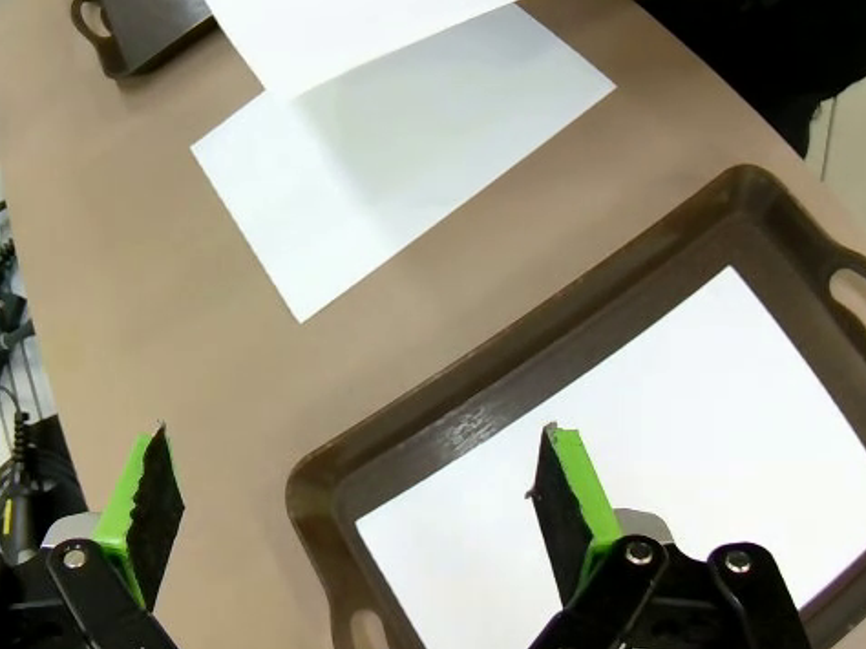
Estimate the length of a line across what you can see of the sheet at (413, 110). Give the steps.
Actual size ≈ 29.9 cm
Endpoints: (245, 236), (534, 21)
Size in pixels = √((534 − 245)² + (236 − 21)²) = 360 px
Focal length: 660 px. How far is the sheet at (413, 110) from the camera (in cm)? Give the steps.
Distance from the camera = focal length × actual size / size in pixels = 660 × 29.9 / 360 = 54.8 cm
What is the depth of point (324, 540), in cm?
39.0
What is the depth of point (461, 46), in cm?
53.2
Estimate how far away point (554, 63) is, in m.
0.498
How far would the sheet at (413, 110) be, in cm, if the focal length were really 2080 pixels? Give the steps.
Distance from the camera = focal length × actual size / size in pixels = 2080 × 29.9 / 360 = 172.8 cm
